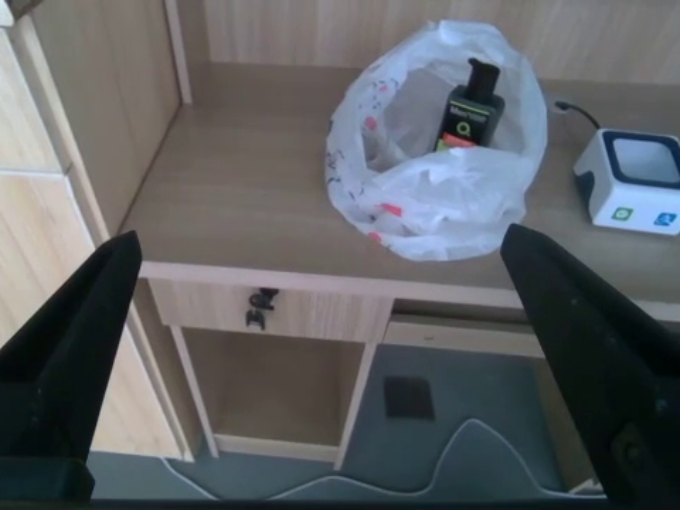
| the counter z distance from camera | 55.4 centimeters |
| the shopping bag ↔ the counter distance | 22.8 centimeters |
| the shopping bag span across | 25.9 centimeters |
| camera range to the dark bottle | 54.8 centimeters |
